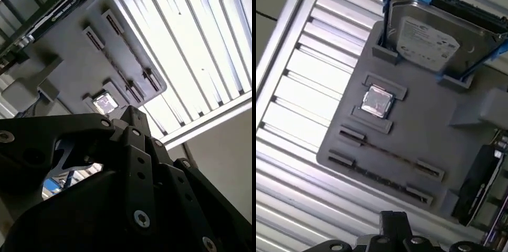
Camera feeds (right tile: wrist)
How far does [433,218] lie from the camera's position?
0.374 m

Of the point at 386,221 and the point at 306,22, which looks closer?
the point at 386,221

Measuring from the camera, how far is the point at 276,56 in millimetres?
378

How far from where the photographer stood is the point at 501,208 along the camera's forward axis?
1.245 feet

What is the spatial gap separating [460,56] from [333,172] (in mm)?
215

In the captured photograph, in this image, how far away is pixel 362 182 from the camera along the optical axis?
14.45 inches

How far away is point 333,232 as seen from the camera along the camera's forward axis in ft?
1.220

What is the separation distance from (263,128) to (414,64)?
0.221 metres

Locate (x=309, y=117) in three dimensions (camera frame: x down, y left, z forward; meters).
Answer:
(-0.011, 0.099, 0.377)

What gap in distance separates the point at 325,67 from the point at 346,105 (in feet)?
0.199

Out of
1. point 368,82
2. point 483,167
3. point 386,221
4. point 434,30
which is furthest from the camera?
point 368,82

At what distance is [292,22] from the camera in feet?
1.250

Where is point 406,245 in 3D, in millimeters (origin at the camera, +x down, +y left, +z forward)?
(47, -10, 107)

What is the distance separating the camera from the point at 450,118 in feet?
1.213

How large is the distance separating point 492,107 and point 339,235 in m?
0.261

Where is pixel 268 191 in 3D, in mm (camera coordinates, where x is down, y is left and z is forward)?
(90, 154, 373)

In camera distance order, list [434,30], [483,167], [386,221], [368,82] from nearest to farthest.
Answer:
1. [386,221]
2. [434,30]
3. [483,167]
4. [368,82]

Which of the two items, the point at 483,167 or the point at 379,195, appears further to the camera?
the point at 379,195

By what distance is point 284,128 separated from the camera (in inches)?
14.72

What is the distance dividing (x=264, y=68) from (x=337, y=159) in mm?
159

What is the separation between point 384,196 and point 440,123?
123mm

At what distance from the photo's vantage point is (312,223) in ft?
1.220

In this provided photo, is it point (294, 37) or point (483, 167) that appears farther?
point (294, 37)
